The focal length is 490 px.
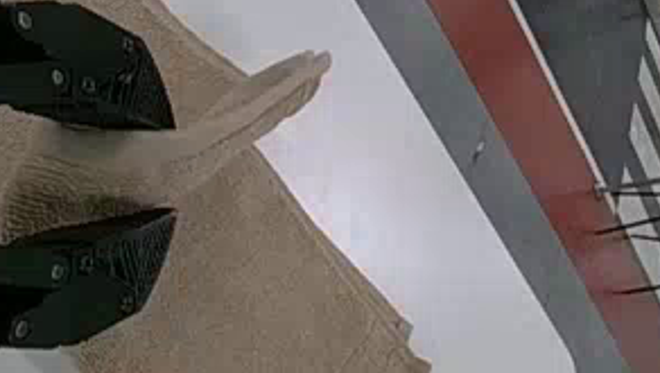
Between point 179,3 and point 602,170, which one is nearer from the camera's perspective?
point 179,3

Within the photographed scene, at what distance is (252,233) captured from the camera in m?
0.325

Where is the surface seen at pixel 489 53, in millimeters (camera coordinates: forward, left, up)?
(2434, -807, 675)

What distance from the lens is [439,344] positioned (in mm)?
449

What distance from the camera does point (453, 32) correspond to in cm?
221.7

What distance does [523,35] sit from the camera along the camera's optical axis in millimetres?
2793

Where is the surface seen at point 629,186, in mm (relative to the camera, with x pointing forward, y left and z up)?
(2991, -1870, 0)

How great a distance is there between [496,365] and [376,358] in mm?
195

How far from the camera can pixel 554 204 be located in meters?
2.642

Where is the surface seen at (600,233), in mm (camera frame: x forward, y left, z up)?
(2983, -1674, -294)

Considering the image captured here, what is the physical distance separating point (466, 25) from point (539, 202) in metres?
0.969

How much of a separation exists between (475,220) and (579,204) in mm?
2710

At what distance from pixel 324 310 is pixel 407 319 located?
0.105 meters

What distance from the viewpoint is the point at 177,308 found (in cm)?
28.2

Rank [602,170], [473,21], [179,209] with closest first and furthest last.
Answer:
[179,209]
[473,21]
[602,170]

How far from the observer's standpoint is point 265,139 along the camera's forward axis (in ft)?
1.184

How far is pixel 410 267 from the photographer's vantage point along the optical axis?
0.442 metres

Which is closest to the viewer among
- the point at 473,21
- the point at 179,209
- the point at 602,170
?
the point at 179,209

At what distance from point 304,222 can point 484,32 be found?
7.841 feet

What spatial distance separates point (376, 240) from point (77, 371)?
242 millimetres

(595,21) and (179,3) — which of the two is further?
(595,21)

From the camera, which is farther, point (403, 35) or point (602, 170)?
point (602, 170)

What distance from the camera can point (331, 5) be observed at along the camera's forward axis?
43.7cm
